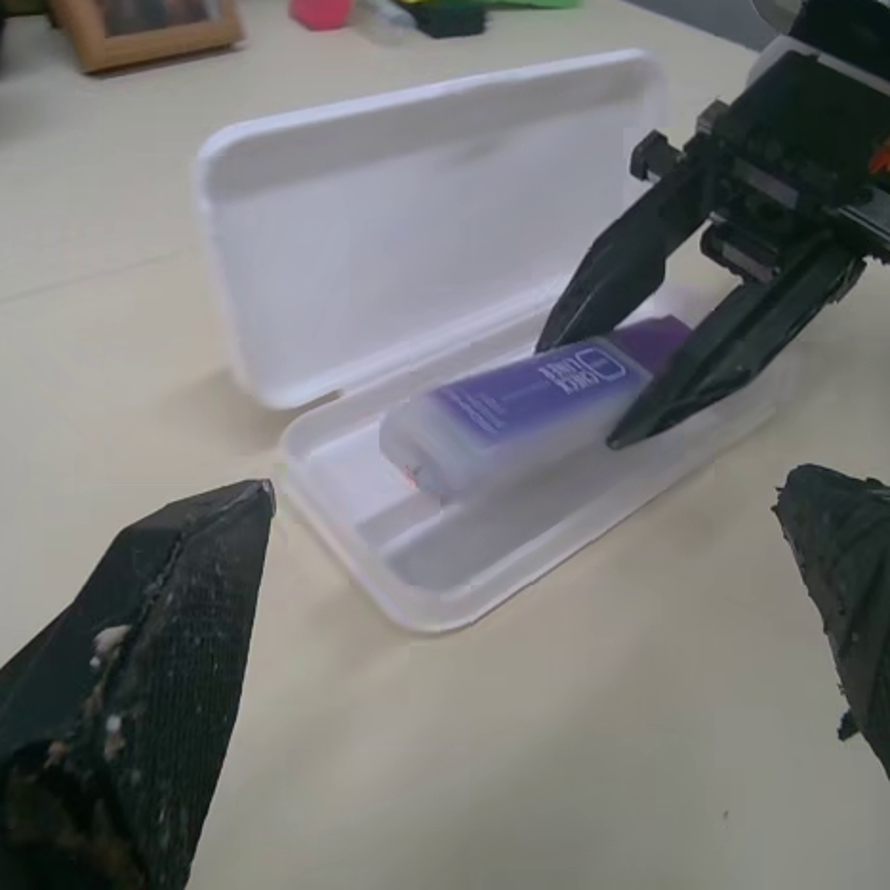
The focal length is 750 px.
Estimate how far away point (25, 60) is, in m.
0.504
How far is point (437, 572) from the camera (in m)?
0.226
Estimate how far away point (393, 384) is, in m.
0.271
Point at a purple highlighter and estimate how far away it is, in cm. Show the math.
Pixel: (467, 437)
Opposite edges: (525, 360), (558, 459)
Apparent span = sqrt((558 - 525)^2 + (459 - 360)^2) = 104 px
Physical span: about 3.1 cm
Distance from the camera = focal length * physical span / apparent span = 750 * 3.1 / 104 = 22.4 cm
